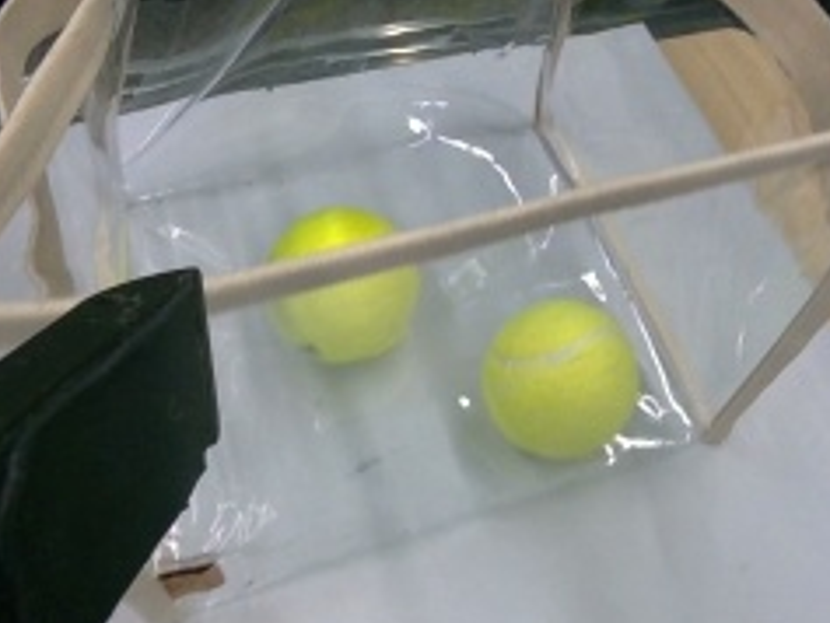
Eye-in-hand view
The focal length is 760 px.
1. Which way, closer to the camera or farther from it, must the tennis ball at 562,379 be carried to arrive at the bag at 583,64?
Farther.
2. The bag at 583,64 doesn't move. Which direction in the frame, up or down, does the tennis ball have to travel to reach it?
Up.
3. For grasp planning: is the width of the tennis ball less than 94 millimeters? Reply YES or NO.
YES.
